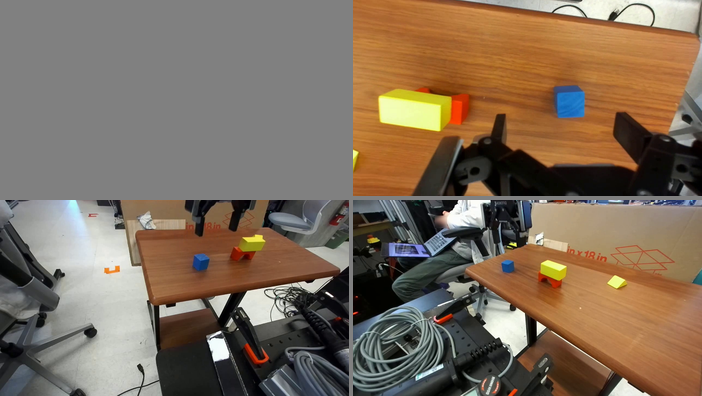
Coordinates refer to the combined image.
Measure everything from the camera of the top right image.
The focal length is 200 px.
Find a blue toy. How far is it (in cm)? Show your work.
Position in the image: (570, 104)
Endpoints: (568, 86), (570, 118)
Apparent span = sqrt((570 - 568)**2 + (118 - 86)**2) = 32 px
Actual span ~ 3.8 cm
Distance from the camera = focal length * actual span / apparent span = 200 * 3.8 / 32 = 23.8 cm
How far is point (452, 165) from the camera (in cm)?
9.3
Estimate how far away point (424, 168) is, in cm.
29.5
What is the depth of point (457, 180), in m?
0.106
